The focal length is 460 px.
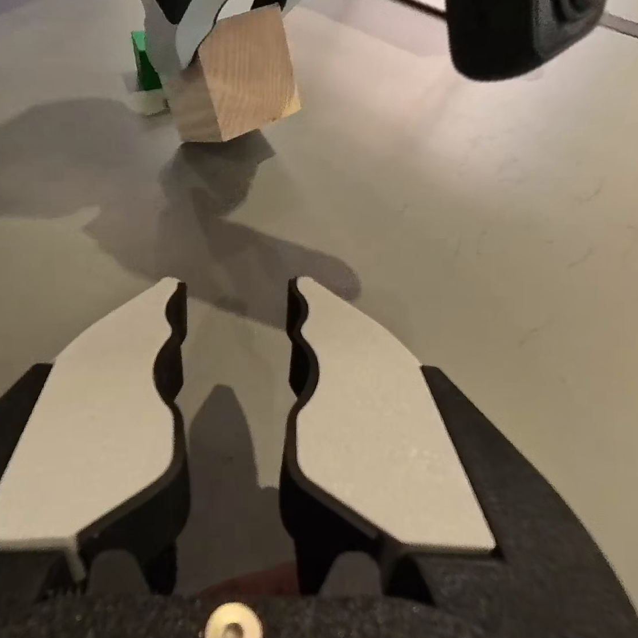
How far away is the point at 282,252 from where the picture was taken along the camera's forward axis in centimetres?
22.6

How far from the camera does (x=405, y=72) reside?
0.331 m

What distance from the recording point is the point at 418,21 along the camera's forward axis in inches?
14.70

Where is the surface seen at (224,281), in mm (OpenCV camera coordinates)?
(-46, -18, 211)

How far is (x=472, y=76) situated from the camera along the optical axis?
13.9 centimetres

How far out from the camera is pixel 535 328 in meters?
0.227

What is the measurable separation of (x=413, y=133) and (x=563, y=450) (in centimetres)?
19.4

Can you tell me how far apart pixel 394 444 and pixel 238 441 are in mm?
105

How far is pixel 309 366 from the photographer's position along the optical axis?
0.312 feet

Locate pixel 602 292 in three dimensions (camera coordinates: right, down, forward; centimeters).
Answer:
(12.9, -1.3, 24.5)

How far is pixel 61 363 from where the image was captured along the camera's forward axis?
8.4 cm

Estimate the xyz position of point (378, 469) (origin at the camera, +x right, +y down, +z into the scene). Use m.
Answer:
(0.008, 0.024, 0.075)

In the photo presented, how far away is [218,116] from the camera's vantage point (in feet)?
0.712

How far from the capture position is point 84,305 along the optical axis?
18.9 centimetres

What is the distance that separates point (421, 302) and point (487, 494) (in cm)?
15.5
